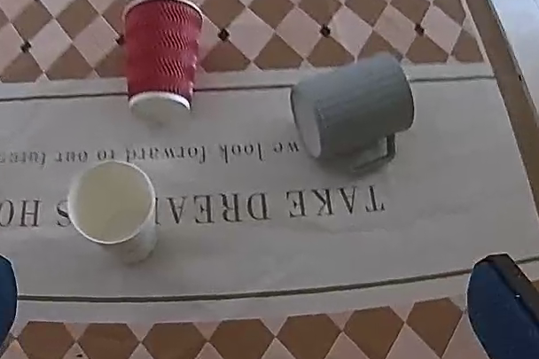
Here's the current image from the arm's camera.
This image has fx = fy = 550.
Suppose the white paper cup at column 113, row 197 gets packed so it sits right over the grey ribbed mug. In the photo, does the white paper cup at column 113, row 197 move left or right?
Right.
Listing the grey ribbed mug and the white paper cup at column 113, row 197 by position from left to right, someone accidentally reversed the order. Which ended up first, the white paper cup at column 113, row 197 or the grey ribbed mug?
The grey ribbed mug.
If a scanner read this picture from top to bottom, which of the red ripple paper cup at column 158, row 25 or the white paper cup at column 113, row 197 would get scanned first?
The red ripple paper cup.
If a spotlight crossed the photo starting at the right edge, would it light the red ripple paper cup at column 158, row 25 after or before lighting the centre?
After.
